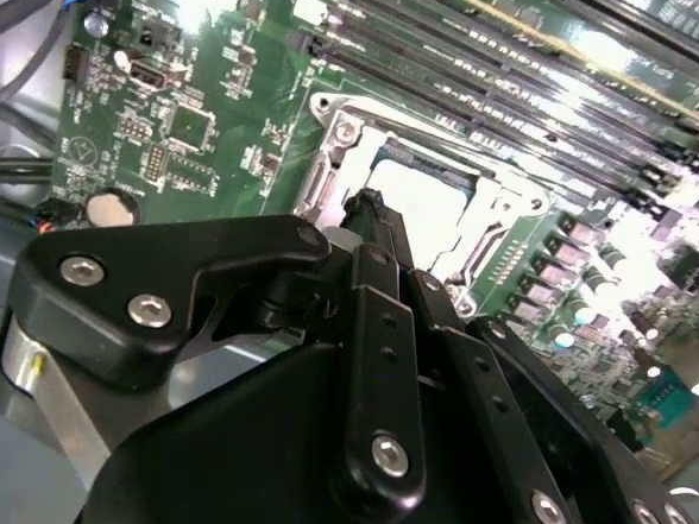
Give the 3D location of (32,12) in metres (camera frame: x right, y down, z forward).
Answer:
(-0.095, -0.075, 0.137)

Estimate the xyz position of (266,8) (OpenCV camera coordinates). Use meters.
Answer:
(-0.030, -0.091, 0.166)

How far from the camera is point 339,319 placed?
4.15 inches

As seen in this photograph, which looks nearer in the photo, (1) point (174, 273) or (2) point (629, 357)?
(1) point (174, 273)

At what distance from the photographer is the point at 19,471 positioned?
145mm

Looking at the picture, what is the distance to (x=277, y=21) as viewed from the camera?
0.550 feet

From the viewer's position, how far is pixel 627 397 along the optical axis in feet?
0.78

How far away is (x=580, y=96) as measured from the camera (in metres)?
0.17

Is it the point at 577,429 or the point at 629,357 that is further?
the point at 629,357

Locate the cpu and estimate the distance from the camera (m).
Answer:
(423,202), 0.188 m

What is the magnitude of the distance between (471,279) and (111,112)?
165 mm

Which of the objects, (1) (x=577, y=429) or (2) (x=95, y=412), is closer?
(2) (x=95, y=412)

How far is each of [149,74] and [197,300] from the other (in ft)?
0.37

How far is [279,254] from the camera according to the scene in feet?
0.34

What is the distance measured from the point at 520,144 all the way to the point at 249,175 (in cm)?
10.9

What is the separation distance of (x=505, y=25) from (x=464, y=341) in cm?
11.9

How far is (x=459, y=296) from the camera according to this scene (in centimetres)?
21.0

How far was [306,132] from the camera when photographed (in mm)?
186
